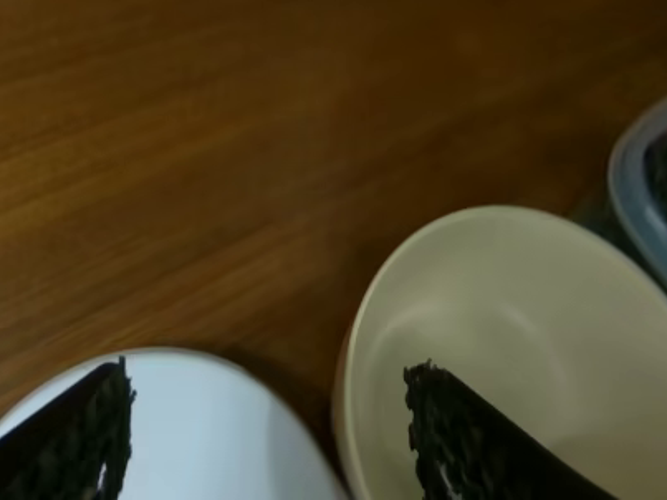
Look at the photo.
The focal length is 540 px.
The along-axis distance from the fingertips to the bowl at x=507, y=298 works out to 16 centimetres.
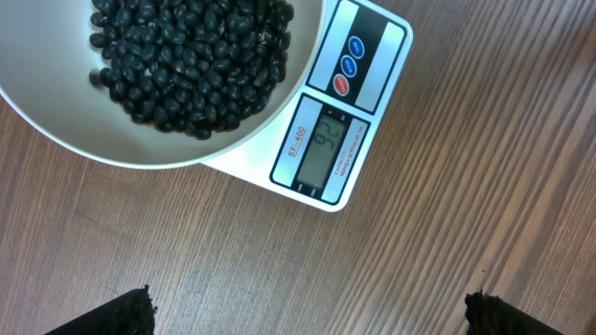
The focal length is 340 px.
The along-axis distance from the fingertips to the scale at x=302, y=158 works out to 16 centimetres.
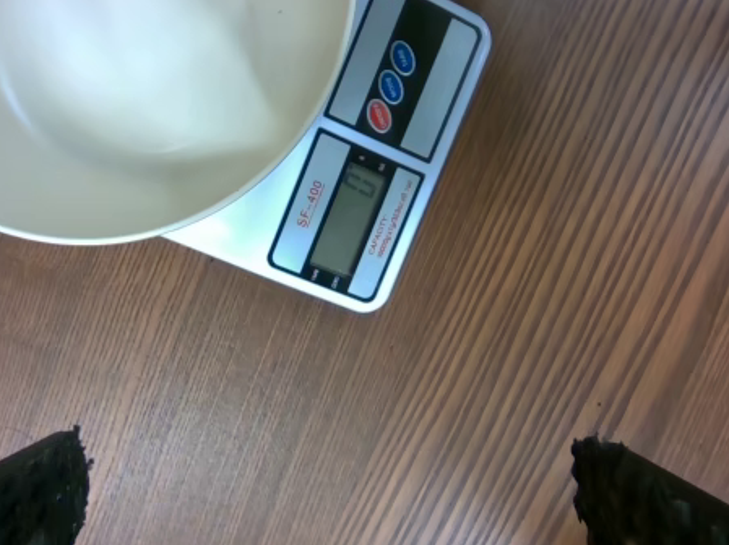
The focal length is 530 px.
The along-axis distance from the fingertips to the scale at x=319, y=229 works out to 16 centimetres.
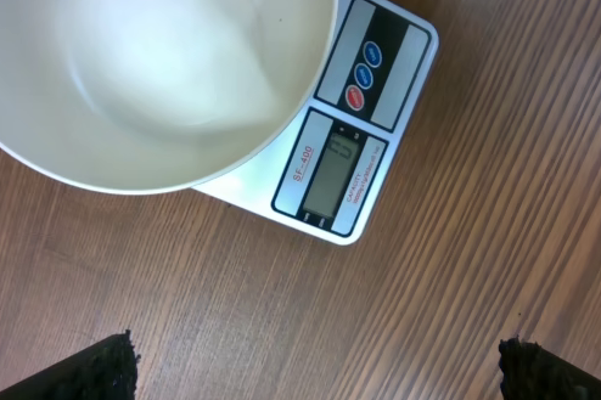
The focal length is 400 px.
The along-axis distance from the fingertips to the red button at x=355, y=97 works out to 18 centimetres.
